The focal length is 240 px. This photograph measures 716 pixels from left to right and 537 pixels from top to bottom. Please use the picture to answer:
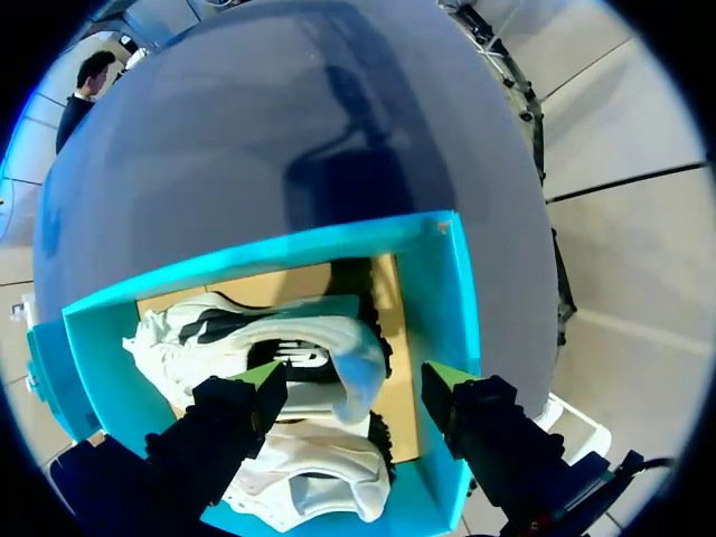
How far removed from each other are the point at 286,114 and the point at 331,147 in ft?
0.252

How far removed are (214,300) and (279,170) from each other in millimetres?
154

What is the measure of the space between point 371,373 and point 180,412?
328mm

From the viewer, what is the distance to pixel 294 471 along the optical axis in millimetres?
151

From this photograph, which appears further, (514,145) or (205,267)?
(514,145)

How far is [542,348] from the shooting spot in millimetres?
252

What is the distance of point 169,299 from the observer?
0.749ft

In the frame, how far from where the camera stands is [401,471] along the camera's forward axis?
226mm

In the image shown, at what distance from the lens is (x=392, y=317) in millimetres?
237

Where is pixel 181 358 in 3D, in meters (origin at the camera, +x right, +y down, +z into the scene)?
(-0.143, 0.070, 0.147)

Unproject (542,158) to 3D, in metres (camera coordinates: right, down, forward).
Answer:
(1.158, -0.720, 0.996)

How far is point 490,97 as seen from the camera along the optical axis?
23.4 cm

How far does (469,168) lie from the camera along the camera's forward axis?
23.8 centimetres

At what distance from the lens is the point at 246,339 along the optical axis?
0.466 ft

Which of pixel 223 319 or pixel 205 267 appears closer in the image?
pixel 205 267

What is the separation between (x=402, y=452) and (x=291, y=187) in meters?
0.353

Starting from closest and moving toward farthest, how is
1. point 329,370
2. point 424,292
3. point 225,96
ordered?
point 424,292 → point 329,370 → point 225,96

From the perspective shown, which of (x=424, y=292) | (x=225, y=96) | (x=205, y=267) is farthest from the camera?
(x=225, y=96)

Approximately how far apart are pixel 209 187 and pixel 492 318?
37.3cm

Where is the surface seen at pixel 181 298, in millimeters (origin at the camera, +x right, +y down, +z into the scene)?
(-209, 29, 228)

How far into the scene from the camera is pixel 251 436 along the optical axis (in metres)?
0.062

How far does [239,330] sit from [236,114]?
26.9 centimetres

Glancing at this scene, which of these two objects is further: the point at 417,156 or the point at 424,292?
the point at 417,156
